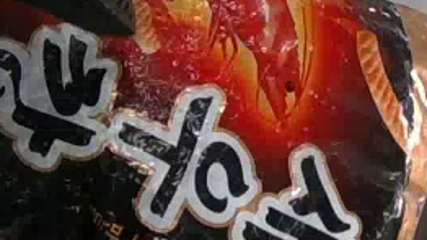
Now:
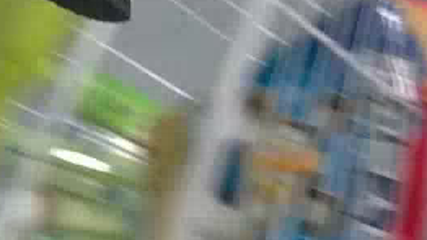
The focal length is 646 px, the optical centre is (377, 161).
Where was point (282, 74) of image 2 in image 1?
out of view
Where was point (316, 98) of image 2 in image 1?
out of view
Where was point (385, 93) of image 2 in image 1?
out of view
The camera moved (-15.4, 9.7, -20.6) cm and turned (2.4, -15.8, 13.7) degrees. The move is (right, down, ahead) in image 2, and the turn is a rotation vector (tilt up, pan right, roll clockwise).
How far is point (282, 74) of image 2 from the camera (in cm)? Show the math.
Match in image 1: out of view, so can't triangulate
Depth: about 52.1 cm
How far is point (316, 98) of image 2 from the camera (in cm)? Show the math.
Match in image 1: out of view, so can't triangulate
Depth: about 48.9 cm
